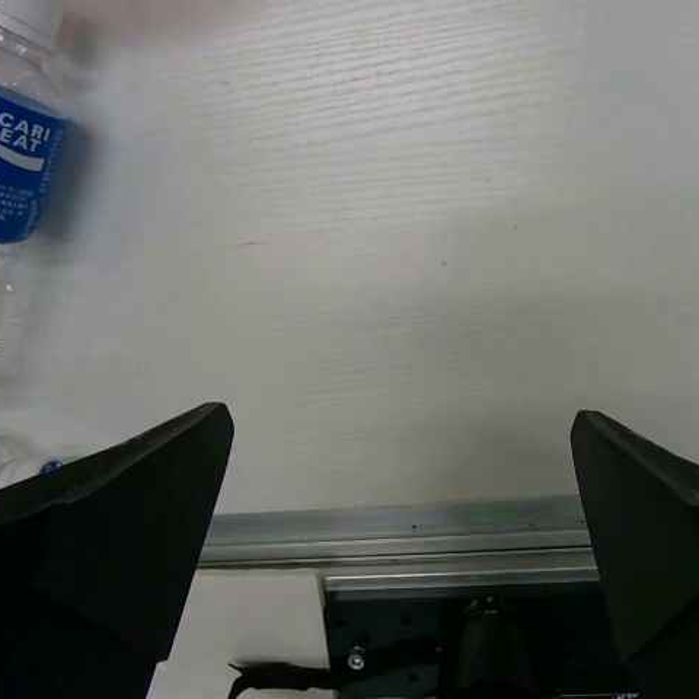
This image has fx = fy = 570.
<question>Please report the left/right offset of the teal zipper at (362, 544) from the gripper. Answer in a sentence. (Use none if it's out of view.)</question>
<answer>none</answer>
